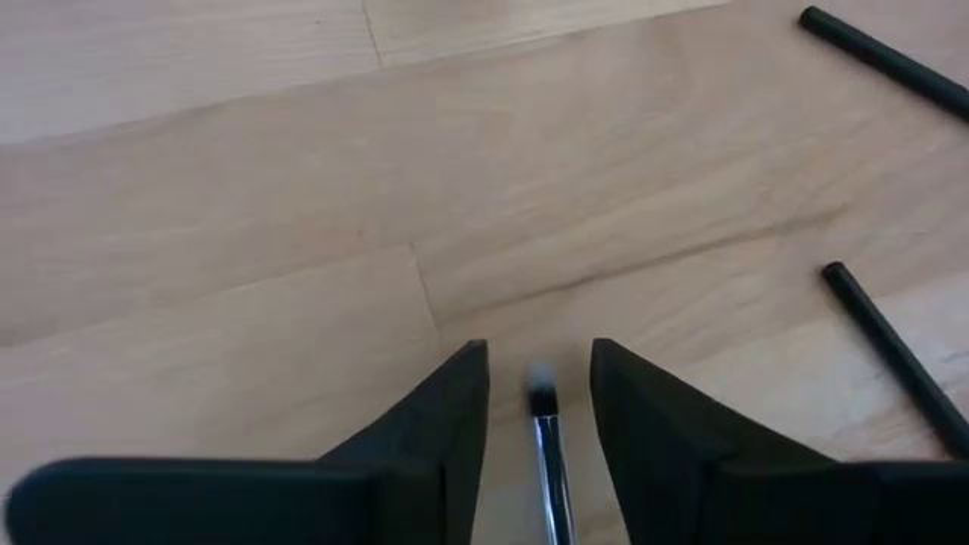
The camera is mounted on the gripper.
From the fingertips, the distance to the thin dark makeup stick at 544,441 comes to 18 mm.
